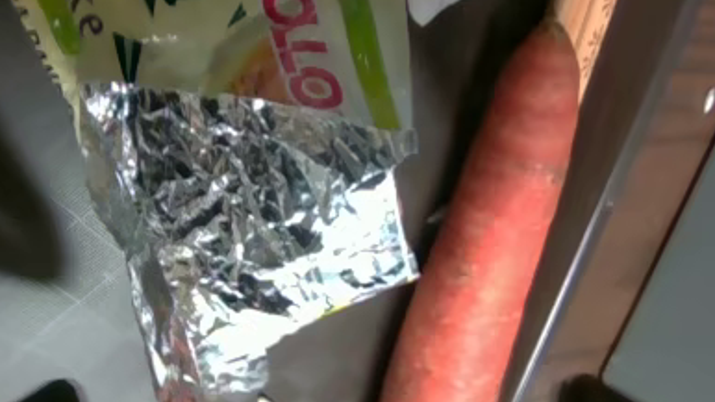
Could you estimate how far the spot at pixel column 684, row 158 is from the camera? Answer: Approx. 18.2 cm
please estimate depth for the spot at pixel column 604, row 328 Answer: Approx. 20.9 cm
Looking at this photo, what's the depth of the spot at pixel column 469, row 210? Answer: Approx. 12.6 cm
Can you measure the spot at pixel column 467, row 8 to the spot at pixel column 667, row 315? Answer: Approx. 13.7 cm
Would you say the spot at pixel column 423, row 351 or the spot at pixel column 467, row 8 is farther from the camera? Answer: The spot at pixel column 423, row 351
